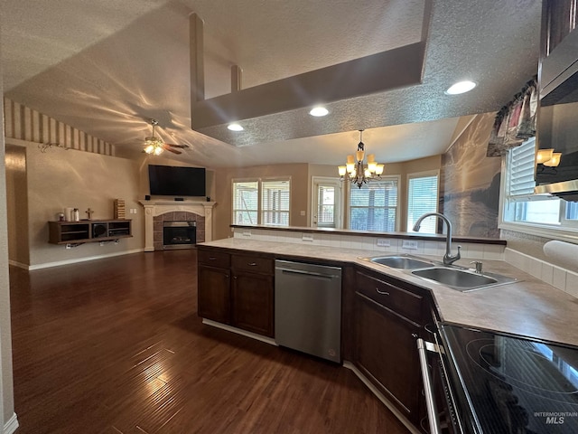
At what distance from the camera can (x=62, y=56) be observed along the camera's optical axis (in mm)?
2986

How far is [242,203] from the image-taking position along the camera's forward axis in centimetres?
726

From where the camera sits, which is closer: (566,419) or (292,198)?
(566,419)

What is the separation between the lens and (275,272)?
7.11 ft

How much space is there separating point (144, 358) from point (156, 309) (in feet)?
3.39

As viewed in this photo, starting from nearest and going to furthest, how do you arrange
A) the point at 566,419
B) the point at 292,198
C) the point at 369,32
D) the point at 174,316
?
the point at 566,419 → the point at 369,32 → the point at 174,316 → the point at 292,198

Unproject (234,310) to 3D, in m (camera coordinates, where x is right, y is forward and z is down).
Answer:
(-0.55, 2.41, 0.94)

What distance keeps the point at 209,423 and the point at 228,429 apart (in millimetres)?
131

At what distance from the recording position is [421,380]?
4.47 ft

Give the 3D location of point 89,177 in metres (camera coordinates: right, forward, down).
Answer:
(-4.63, 5.57, -0.91)

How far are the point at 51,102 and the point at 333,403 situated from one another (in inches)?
245

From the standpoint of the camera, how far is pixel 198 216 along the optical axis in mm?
7223

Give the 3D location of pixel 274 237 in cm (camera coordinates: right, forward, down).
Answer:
(-18, 297, 25)

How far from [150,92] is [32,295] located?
337 centimetres

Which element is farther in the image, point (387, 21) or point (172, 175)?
point (172, 175)

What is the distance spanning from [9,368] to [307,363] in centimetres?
190

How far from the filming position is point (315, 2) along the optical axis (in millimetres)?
1673

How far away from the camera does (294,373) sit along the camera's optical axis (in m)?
1.91

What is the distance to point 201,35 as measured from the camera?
6.95 ft

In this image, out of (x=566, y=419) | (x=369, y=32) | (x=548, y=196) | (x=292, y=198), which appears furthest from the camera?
(x=292, y=198)

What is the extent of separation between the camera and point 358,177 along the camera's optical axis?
3938 mm

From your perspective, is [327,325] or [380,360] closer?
[380,360]

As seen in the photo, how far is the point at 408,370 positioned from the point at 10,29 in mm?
4812
